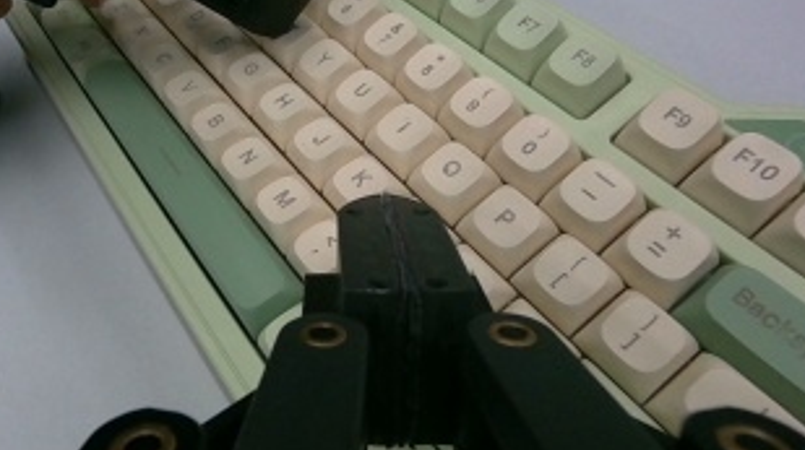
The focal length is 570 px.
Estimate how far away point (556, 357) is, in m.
0.062
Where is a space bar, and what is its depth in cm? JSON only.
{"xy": [259, 284], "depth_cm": 14.1}
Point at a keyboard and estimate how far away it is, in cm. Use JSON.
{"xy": [660, 211], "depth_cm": 12.5}
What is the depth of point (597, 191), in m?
0.131
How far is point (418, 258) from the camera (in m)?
0.078
